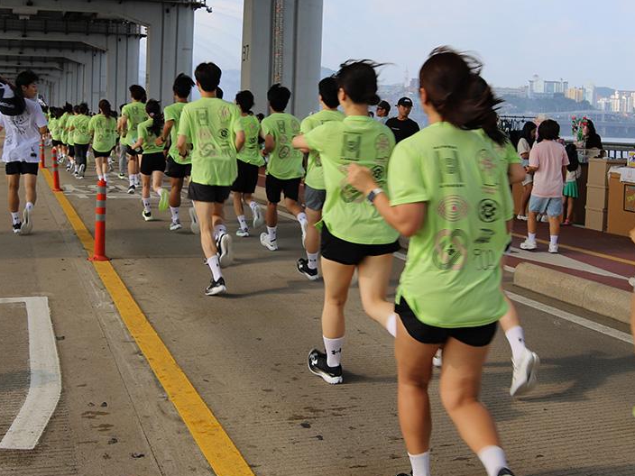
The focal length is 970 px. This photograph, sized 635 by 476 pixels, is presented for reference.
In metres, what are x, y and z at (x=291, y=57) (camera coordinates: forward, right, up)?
(34.23, -0.91, 6.39)

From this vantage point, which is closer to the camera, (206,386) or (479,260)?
(479,260)

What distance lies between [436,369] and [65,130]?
24.0 metres

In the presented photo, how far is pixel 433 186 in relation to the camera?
3696 millimetres

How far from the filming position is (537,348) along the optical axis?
7.25m

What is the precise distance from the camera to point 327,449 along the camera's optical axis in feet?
16.0

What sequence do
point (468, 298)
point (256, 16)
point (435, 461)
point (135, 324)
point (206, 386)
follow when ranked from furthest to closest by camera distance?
point (256, 16) → point (135, 324) → point (206, 386) → point (435, 461) → point (468, 298)

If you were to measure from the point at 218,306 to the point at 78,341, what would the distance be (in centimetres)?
169

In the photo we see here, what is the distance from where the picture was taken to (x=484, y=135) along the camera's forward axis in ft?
13.6

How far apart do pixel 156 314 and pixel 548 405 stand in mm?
3415

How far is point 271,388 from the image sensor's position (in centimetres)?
592

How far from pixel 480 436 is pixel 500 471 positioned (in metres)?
0.19

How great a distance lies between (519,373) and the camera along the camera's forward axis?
4968 millimetres

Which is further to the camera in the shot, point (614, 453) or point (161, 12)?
point (161, 12)

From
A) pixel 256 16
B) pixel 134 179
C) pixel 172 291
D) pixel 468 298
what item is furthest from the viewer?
pixel 256 16

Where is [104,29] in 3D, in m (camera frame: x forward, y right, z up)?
(62.70, -13.85, 13.56)

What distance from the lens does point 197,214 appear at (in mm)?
8832

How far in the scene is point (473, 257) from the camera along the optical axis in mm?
3780

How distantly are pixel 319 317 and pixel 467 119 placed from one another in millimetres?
4488

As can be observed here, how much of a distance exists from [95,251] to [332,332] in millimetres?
5319

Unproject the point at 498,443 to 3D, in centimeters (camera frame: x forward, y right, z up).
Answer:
(383, 71, -80)

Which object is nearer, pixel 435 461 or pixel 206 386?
pixel 435 461

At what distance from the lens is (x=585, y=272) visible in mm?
11336
